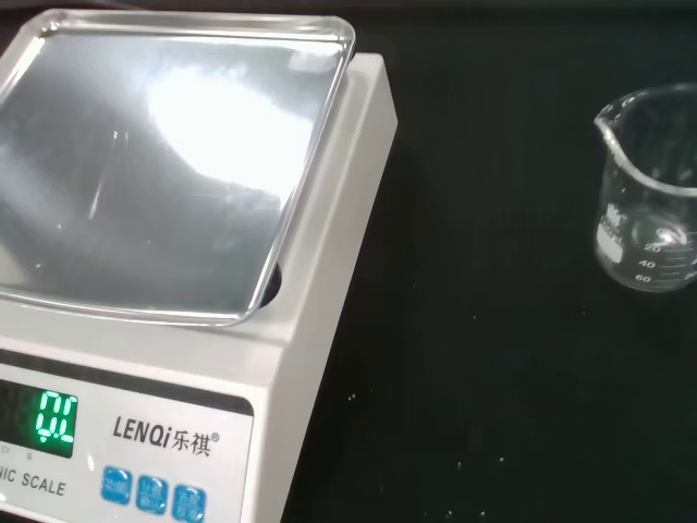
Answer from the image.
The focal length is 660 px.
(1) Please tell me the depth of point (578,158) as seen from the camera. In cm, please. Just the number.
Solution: 33.7
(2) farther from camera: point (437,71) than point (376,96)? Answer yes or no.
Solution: yes
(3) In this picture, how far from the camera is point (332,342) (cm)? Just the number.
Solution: 31.0
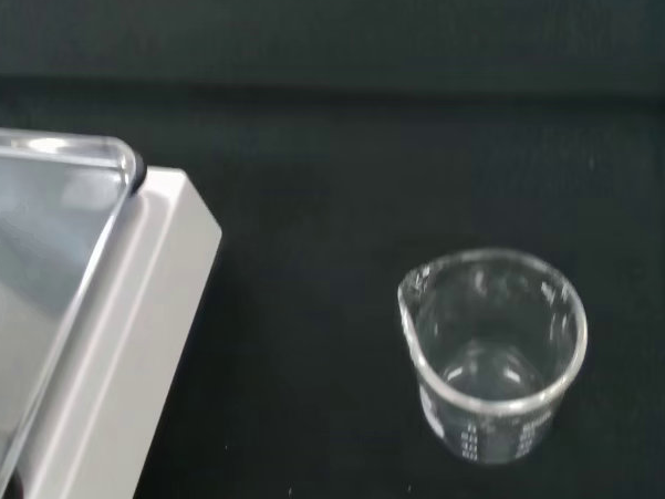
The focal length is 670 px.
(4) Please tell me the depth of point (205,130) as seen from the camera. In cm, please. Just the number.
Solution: 36.8
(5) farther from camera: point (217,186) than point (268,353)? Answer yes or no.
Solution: yes
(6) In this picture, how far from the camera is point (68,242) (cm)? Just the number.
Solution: 25.4
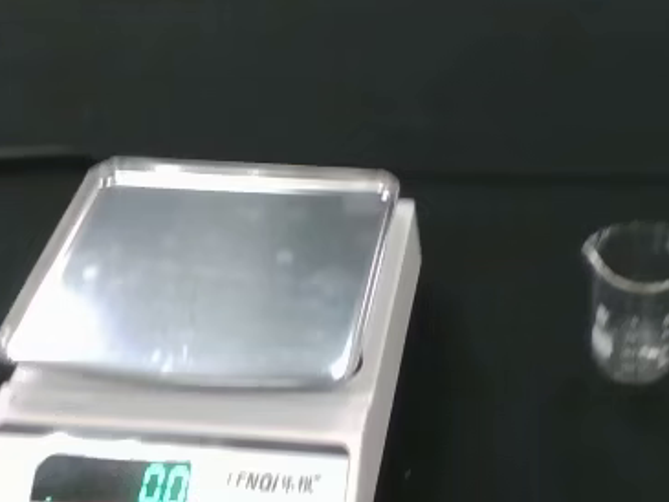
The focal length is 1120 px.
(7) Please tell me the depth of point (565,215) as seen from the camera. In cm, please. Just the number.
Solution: 71.2
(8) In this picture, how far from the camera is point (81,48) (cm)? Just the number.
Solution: 91.1
